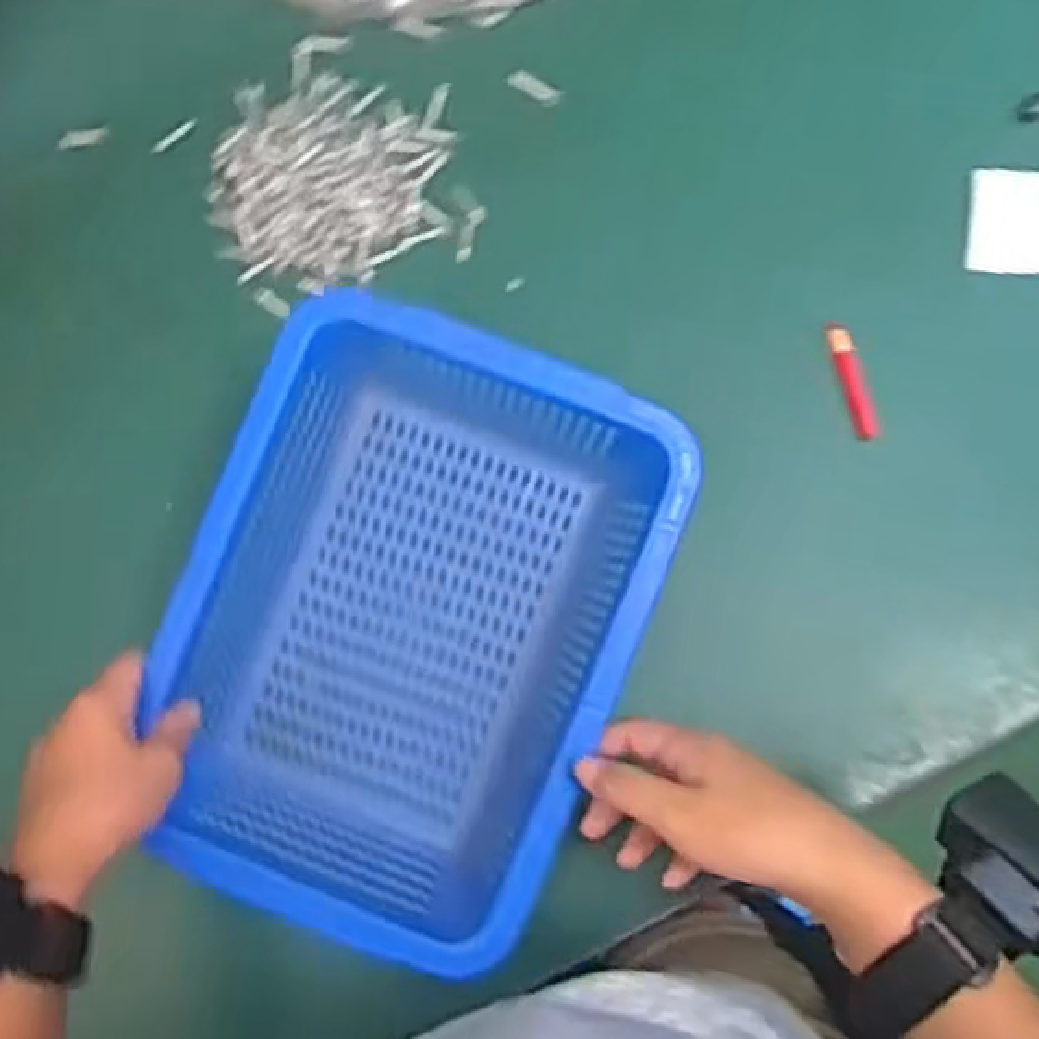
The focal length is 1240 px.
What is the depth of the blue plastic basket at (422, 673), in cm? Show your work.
Opposite edges: (528, 347), (298, 925)
Real size across the view ≈ 28.9 cm
Apparent size = sqrt((528 - 298)^2 + (925 - 347)^2) = 622 px
Distance from the camera = focal length * real size / apparent size = 1240 * 28.9 / 622 = 57.6 cm
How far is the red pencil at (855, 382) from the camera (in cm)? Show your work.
Opposite edges: (833, 324), (871, 440)
Real size across the view ≈ 6.3 cm
Apparent size = sqrt((871 - 833)^2 + (440 - 324)^2) = 122 px
Distance from the camera = focal length * real size / apparent size = 1240 * 6.3 / 122 = 64.0 cm
